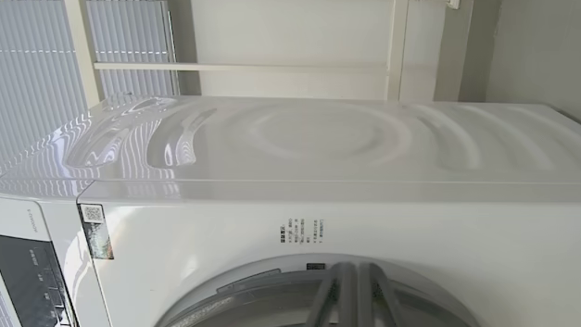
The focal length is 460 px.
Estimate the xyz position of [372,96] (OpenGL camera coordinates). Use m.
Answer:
(0.210, 0.170, -1.167)

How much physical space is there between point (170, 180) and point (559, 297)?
450 mm

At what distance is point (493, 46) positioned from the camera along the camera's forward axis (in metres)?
1.00

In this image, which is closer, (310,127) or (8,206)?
(8,206)

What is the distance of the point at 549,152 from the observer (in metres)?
0.55

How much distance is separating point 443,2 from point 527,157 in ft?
2.10

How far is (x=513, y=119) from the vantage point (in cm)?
66.4

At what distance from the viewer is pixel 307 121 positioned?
66.3 centimetres

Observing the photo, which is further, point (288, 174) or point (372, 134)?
point (372, 134)

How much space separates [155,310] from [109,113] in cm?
31.4

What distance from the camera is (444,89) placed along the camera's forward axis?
108.2cm

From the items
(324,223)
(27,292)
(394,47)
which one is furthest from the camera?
(394,47)

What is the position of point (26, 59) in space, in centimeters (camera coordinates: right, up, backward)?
(-67.5, 26.5, -126.3)

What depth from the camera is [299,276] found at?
1.461ft

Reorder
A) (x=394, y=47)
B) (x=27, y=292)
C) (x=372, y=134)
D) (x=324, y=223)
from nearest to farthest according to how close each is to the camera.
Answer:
(x=324, y=223), (x=27, y=292), (x=372, y=134), (x=394, y=47)

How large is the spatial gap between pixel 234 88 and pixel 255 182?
735mm

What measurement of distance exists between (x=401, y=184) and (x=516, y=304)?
19.7cm

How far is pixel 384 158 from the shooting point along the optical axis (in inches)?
21.08

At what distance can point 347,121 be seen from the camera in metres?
0.66

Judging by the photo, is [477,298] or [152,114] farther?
[152,114]

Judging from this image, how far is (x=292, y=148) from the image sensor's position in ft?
1.88

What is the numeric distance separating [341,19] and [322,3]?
0.06 metres

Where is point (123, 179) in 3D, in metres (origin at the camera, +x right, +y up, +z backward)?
(-0.174, -0.018, -0.501)
